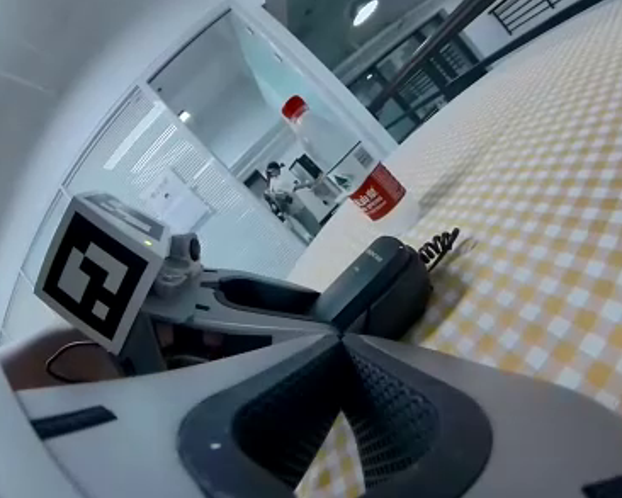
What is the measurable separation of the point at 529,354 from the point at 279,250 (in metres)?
1.84

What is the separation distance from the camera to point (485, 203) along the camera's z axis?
212mm

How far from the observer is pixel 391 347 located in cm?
9.7

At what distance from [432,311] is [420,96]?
6309mm

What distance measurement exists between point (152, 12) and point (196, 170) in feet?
4.59

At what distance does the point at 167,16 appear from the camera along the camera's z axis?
1395 mm

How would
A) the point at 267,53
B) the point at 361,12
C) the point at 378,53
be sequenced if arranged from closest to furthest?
the point at 267,53, the point at 361,12, the point at 378,53

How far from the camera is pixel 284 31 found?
1.48m

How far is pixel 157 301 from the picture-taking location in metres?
0.14

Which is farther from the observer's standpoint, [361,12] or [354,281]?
[361,12]

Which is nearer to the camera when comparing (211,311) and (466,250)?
(211,311)

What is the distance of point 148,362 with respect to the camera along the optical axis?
0.14 metres

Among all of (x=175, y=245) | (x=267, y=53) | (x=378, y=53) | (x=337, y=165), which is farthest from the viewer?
(x=378, y=53)

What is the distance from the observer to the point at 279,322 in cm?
16.2

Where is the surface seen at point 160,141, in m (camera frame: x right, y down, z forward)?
(-1.138, -0.753, 1.677)

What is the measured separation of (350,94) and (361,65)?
3.50m

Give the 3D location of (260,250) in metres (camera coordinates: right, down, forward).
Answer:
(-0.372, 0.016, 1.904)

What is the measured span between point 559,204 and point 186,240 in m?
0.28

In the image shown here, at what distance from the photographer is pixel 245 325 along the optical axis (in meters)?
0.15

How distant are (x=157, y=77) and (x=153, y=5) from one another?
25.30 inches

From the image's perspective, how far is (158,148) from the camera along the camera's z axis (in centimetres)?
168.6

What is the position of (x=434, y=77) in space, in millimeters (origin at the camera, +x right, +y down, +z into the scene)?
(609, -855, 1007)

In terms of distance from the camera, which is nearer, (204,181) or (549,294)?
(549,294)
